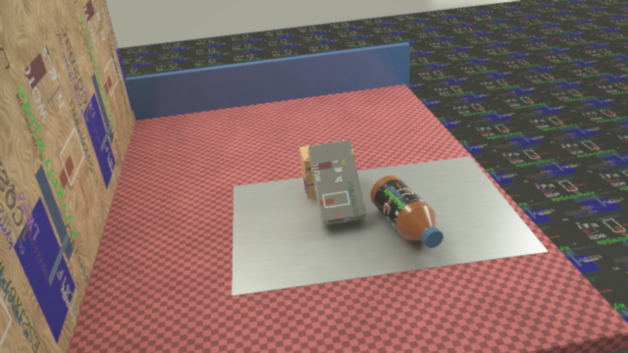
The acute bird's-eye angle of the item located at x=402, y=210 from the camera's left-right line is 69°.
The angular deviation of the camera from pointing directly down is 60°.
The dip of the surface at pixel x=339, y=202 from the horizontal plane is 42°.
